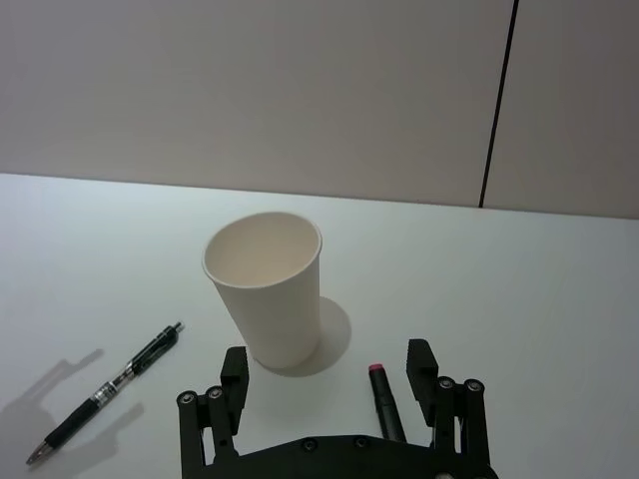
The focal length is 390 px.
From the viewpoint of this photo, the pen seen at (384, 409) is 28.7 centimetres away.
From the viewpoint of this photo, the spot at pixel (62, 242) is 51.8 centimetres away.
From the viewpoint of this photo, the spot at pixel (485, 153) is 44.2 centimetres away.
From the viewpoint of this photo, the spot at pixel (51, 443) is 29.5 centimetres away.
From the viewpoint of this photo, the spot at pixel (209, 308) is 40.3 centimetres away.
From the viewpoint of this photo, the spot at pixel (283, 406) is 31.1 centimetres away.
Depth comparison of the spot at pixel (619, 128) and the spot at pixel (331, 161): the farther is the spot at pixel (331, 161).
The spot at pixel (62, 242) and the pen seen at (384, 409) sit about 46.7 centimetres from each other.
